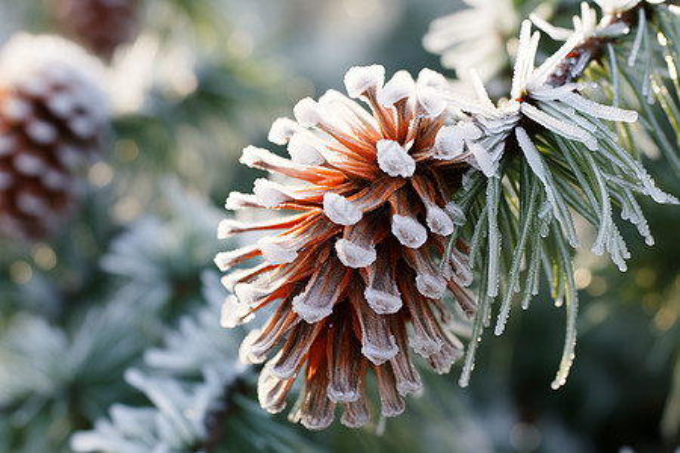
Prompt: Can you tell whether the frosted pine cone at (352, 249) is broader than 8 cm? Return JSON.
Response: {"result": false}

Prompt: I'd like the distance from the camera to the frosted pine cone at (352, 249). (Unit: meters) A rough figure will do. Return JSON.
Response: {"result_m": 0.18}

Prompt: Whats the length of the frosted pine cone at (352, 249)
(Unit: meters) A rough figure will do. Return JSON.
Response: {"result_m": 0.07}

